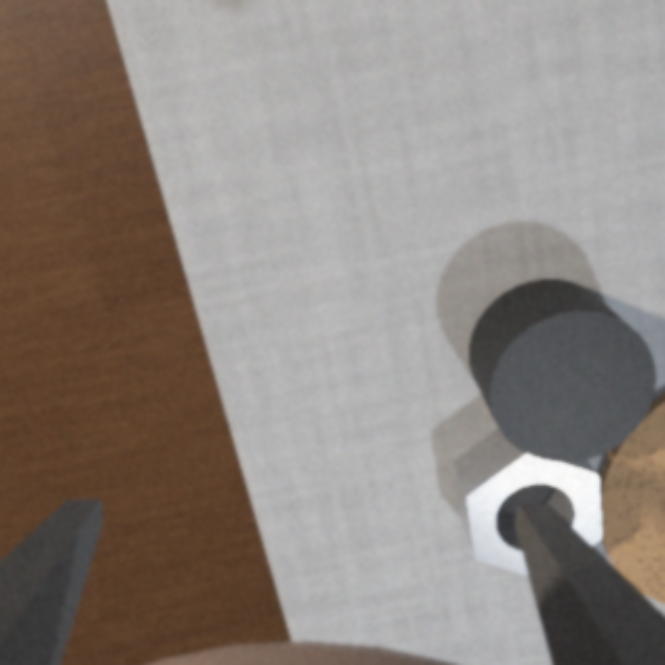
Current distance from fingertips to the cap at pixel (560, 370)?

Around 10.8 cm.

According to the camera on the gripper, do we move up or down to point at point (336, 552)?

Down.

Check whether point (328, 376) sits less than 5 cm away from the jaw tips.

No.

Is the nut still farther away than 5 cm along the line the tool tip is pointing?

Yes.

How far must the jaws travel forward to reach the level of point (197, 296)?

Around 10.8 cm.

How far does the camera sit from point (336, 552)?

Around 26.0 cm.

